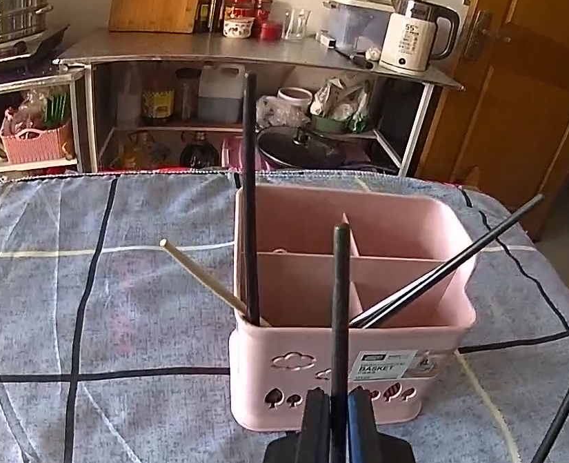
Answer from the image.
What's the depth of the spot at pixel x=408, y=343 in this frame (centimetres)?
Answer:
about 23.9 cm
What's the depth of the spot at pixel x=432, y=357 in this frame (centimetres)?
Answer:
about 25.3 cm
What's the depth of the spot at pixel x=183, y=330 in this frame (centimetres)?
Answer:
about 34.5 cm
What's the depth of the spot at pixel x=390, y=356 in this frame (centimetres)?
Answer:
about 24.6 cm
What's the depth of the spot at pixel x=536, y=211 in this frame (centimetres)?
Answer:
about 174.6 cm
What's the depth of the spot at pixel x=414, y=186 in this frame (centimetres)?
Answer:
about 59.9 cm
